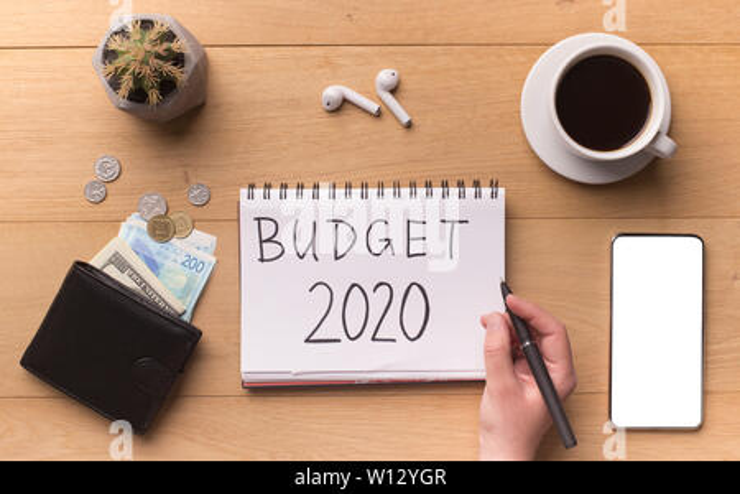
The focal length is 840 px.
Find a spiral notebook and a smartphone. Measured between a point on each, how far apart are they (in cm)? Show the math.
Spiral notebook: pixel (369, 280), depth ≈ 66.6 cm
Smartphone: pixel (656, 331), depth ≈ 67.0 cm
Gap in the image plane ≈ 23.3 cm
Depth gap = 67.0 - 66.6 = 0.4 cm
Total distance = sqrt(gap in the image plane^2 + depth gap^2) = sqrt(23.3^2 + 0.4^2) = 23.3 cm
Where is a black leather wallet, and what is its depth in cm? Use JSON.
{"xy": [111, 348], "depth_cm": 65.4}
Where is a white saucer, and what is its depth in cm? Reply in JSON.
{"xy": [548, 130], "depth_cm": 64.9}
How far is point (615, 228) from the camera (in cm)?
67.0
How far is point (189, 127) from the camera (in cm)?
66.3
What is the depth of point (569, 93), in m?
0.622
